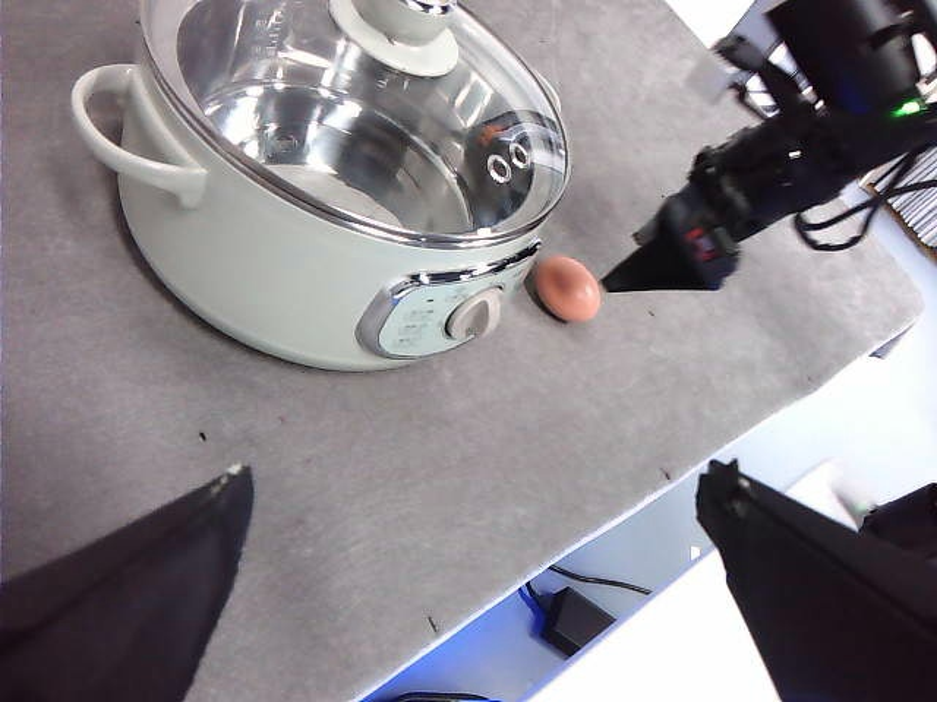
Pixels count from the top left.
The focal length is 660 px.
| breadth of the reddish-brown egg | 6 cm |
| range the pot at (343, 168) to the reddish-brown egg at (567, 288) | 19 cm |
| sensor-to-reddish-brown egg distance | 52 cm |
